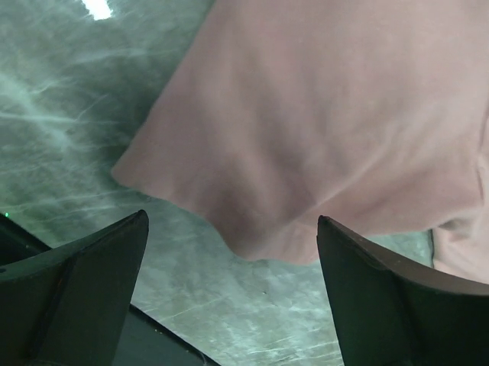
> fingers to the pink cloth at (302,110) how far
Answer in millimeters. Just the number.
64
